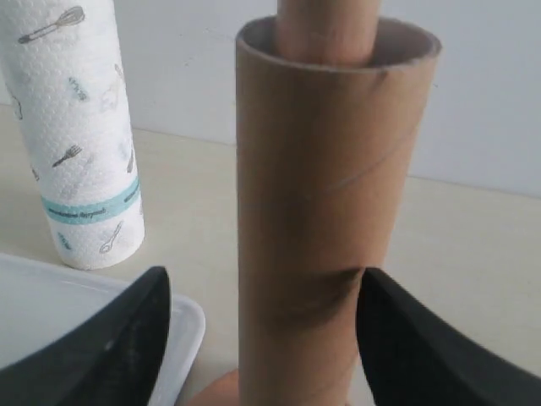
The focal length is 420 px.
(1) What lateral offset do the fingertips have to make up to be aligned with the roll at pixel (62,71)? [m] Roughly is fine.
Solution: left: 0.13 meters
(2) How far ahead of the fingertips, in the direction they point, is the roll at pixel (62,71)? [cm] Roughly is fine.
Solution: around 18 centimeters
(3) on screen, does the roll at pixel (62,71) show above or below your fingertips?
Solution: above
